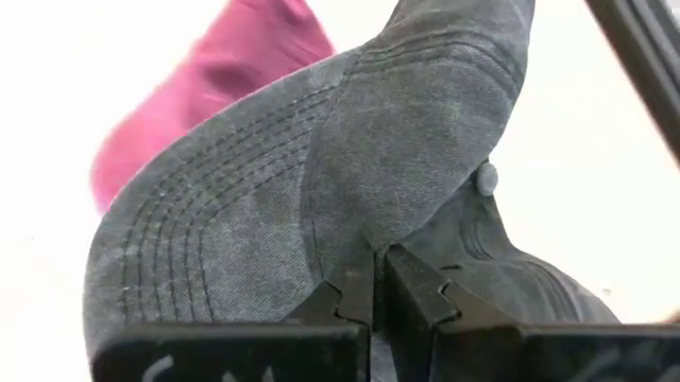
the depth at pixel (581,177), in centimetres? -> Roughly 27.5 centimetres.
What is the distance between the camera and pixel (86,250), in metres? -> Roughly 0.241 metres.
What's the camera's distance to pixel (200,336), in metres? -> Roughly 0.035 metres.
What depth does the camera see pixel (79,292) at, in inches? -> Roughly 9.4 inches.
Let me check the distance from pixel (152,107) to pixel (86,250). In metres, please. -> Roughly 0.111 metres.
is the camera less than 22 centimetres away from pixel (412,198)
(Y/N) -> Y.
